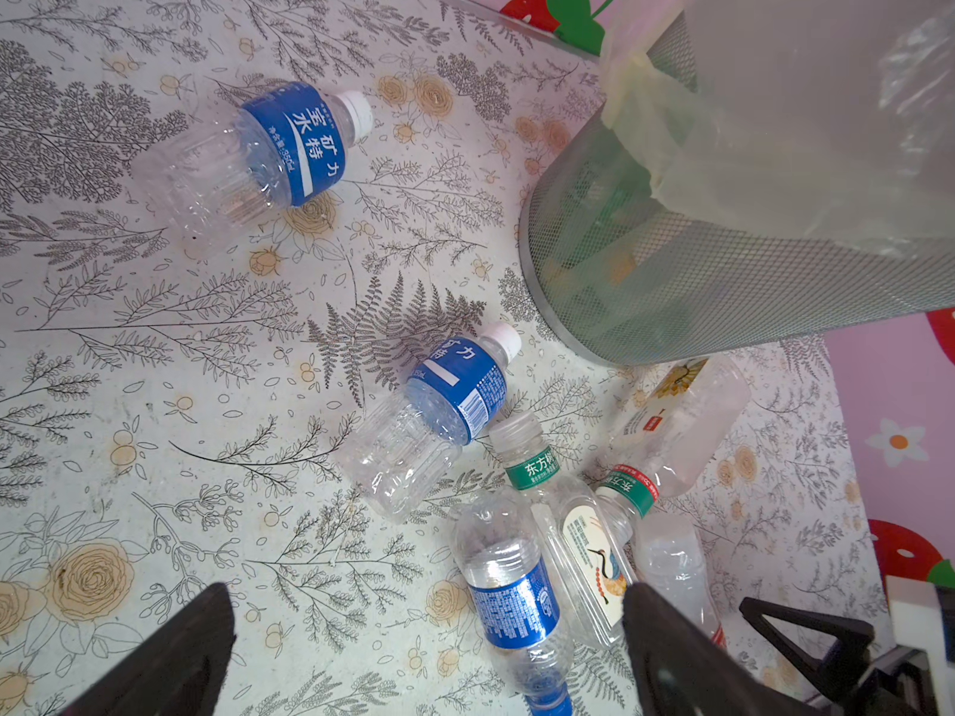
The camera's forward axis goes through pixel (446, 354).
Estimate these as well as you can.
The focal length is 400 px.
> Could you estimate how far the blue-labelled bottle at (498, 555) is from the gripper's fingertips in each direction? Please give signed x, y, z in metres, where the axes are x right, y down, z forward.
(0.044, 0.059, 0.169)
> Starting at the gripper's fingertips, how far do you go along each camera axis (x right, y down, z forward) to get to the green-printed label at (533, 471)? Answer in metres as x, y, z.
(0.078, 0.016, 0.209)
